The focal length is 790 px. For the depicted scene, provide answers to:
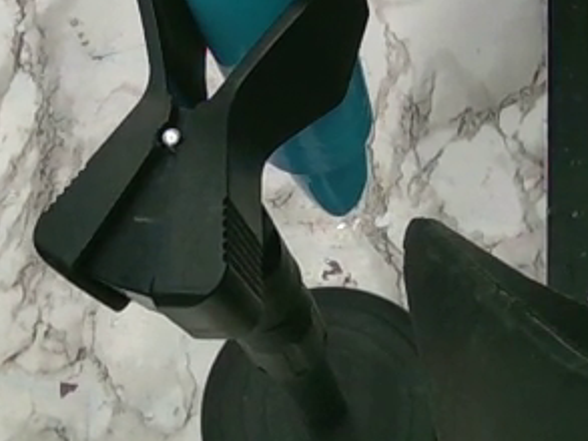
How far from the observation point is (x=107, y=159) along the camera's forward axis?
14.3 centimetres

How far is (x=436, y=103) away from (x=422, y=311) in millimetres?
274

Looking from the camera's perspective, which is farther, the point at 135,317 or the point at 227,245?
the point at 135,317

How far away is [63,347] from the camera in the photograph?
1.248 ft

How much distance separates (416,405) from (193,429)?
0.097m

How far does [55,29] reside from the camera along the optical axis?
470mm

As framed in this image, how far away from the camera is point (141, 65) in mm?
446

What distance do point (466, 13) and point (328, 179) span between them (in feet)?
0.810

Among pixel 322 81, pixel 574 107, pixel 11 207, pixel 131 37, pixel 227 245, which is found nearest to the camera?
pixel 227 245

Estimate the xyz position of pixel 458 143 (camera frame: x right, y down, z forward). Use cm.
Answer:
(7.9, -3.8, 39.1)

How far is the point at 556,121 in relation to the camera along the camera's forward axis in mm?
389

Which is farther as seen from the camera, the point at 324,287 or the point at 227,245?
the point at 324,287

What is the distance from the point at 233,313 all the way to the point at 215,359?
223 millimetres

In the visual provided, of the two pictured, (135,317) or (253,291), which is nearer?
(253,291)

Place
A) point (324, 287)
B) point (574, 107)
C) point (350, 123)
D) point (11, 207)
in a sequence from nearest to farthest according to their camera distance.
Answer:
point (350, 123), point (324, 287), point (574, 107), point (11, 207)

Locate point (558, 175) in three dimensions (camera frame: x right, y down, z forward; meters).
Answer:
(0.122, -0.022, 0.376)

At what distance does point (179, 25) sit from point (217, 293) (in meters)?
0.057

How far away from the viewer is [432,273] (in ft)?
0.447

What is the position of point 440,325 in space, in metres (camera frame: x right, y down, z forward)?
(0.023, 0.017, 0.132)

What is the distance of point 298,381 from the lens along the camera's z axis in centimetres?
26.8

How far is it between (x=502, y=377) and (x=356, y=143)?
110mm

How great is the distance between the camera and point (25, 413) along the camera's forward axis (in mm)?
369

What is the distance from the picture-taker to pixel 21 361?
38.1 centimetres
